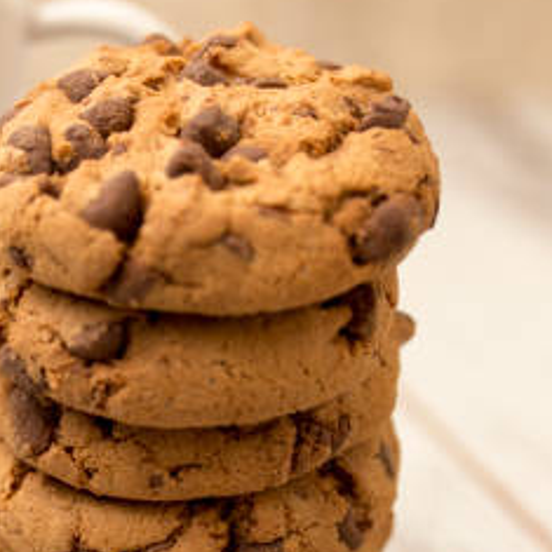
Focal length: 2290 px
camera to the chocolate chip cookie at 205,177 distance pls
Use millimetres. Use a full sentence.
By my estimate, the chocolate chip cookie at 205,177 is 317 mm from the camera.
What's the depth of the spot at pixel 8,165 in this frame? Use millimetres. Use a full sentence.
The camera is separated from the spot at pixel 8,165 by 328 mm.
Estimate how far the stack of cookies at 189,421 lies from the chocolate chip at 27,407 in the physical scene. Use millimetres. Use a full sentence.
distance from the chocolate chip at 27,407 to the stack of cookies at 189,421 is roughly 27 mm
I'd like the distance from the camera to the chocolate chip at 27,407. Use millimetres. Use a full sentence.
The chocolate chip at 27,407 appears at a camera distance of 337 mm.
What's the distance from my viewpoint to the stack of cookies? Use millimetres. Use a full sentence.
The z-distance from the camera to the stack of cookies is 324 mm.
